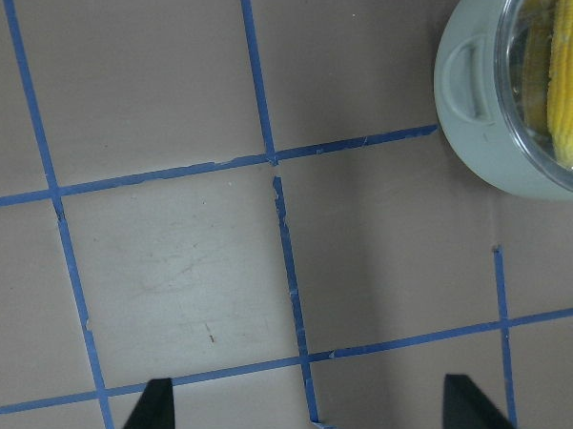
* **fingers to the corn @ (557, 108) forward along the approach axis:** 10.3 inches
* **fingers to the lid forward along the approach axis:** 10.5 inches
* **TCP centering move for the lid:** right 9.1 inches; up 6.8 inches
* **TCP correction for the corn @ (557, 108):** right 9.9 inches; up 5.6 inches
